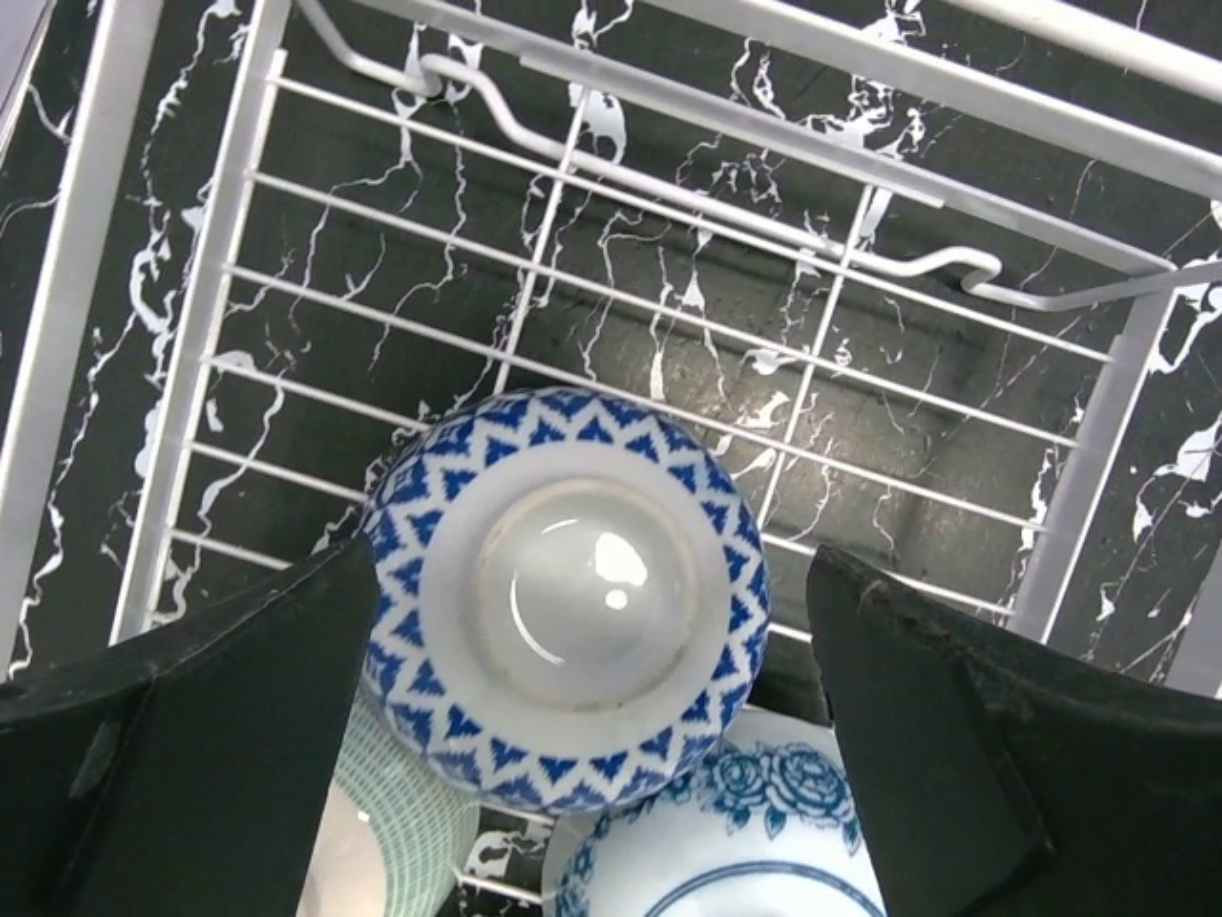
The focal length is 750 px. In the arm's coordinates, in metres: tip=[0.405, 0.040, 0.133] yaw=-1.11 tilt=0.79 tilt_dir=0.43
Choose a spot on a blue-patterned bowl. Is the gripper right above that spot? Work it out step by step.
Blue-patterned bowl: at (566, 644)
Going straight down, the gripper lands at: (587, 551)
Offset right in the picture ≈ -0.004 m
Offset up in the picture ≈ -0.019 m
Picture right, in the arm's axes = (cos(yaw), sin(yaw)) = (cos(-1.11), sin(-1.11)) = (0.445, -0.896)
Picture up, in the arm's axes = (-sin(yaw), cos(yaw)) = (0.896, 0.445)
Move = offset right · picture right + offset up · picture up = -0.004 · (0.445, -0.896) + (-0.019) · (0.896, 0.445) = (-0.019, -0.005) m
New position = tip + move = (0.405, 0.040) + (-0.019, -0.005) = (0.386, 0.035) m
Length of the move = √((-0.019)² + (-0.005)²) = 0.01965 m
Lined up (within 0.02 m)? 0.01965 < 0.02, so yes
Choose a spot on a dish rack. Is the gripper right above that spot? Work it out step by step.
Dish rack: at (73, 253)
Going straight down, the gripper lands at: (587, 551)
Offset right in the picture ≈ -0.106 m
Offset up in the picture ≈ 0.061 m
Picture right, in the arm's axes = (cos(yaw), sin(yaw)) = (cos(-1.11), sin(-1.11)) = (0.445, -0.896)
Picture up, in the arm's axes = (-sin(yaw), cos(yaw)) = (0.896, 0.445)
Move = offset right · picture right + offset up · picture up = -0.106 · (0.445, -0.896) + 0.061 · (0.896, 0.445) = (0.007, 0.122) m
New position = tip + move = (0.405, 0.040) + (0.007, 0.122) = (0.412, 0.162) m
Length of the move = √(0.007² + 0.122²) = 0.122 m
Lined up (within 0.02 m)? 0.122 ≥ 0.02, so no
